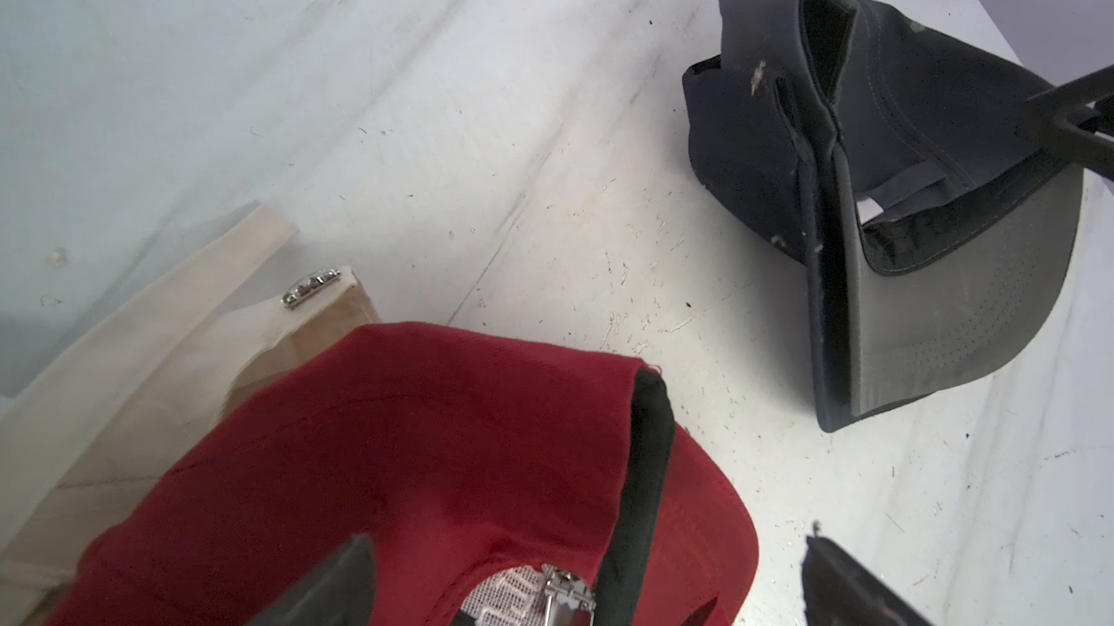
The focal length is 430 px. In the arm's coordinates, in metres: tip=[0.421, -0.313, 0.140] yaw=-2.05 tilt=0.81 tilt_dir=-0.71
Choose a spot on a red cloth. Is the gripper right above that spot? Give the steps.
Red cloth: pixel (472, 505)
Where the gripper would land: (561, 535)
Error right in the image ≈ -0.028 m
Error up in the image ≈ 0.008 m
Image right, in the arm's axes = (cos(yaw), sin(yaw)) = (cos(-2.05), sin(-2.05)) = (-0.461, -0.887)
Image up, in the arm's axes = (-sin(yaw), cos(yaw)) = (0.887, -0.461)
Move = error right × image right + error up × image up = -0.028 × (-0.461, -0.887) + 0.008 × (0.887, -0.461) = (0.020, 0.021) m
Target = tip + move = (0.421, -0.313) + (0.020, 0.021) = (0.441, -0.292) m
Distance to move = √(0.020² + 0.021²) = 0.029 m
Lined up (within 0.02 m)? 0.029 ≥ 0.02, so no
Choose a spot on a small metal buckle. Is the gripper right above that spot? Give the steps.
Small metal buckle: pixel (306, 286)
Where the gripper would land: (561, 535)
Error right in the image ≈ -0.093 m
Error up in the image ≈ 0.079 m
Image right, in the arm's axes = (cos(yaw), sin(yaw)) = (cos(-2.05), sin(-2.05)) = (-0.461, -0.887)
Image up, in the arm's axes = (-sin(yaw), cos(yaw)) = (0.887, -0.461)
Move = error right × image right + error up × image up = -0.093 × (-0.461, -0.887) + 0.079 × (0.887, -0.461) = (0.113, 0.046) m
Target = tip + move = (0.421, -0.313) + (0.113, 0.046) = (0.534, -0.267) m
Distance to move = √(0.113² + 0.046²) = 0.122 m
Lined up (within 0.02 m)? 0.122 ≥ 0.02, so no
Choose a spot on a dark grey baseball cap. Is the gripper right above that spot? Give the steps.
Dark grey baseball cap: pixel (966, 225)
Where the gripper would land: (561, 535)
Error right in the image ≈ 0.206 m
Error up in the image ≈ 0.128 m
Image right, in the arm's axes = (cos(yaw), sin(yaw)) = (cos(-2.05), sin(-2.05)) = (-0.461, -0.887)
Image up, in the arm's axes = (-sin(yaw), cos(yaw)) = (0.887, -0.461)
Move = error right × image right + error up × image up = 0.206 × (-0.461, -0.887) + 0.128 × (0.887, -0.461) = (0.019, -0.242) m
Target = tip + move = (0.421, -0.313) + (0.019, -0.242) = (0.440, -0.555) m
Distance to move = √(0.019² + (-0.242)²) = 0.243 m
Lined up (within 0.02 m)? 0.243 ≥ 0.02, so no
